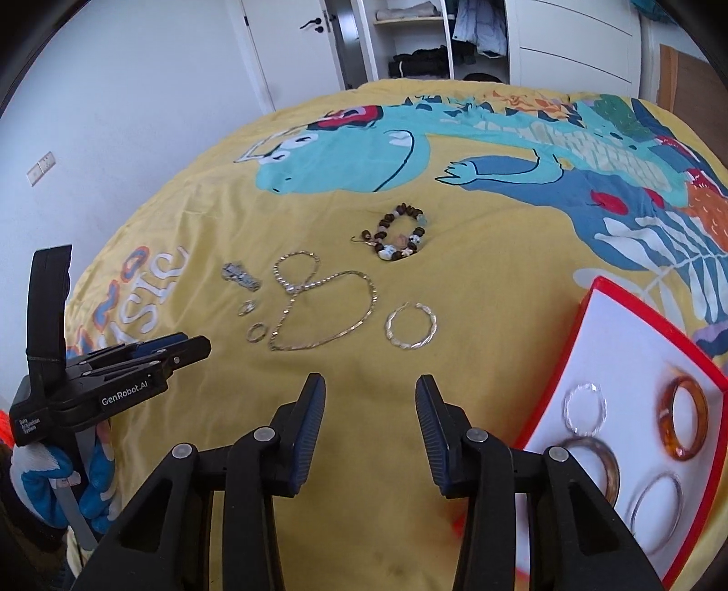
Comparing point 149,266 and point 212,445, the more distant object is point 149,266.
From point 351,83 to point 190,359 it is 188.9 cm.
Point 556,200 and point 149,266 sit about 59.3 cm from each other.
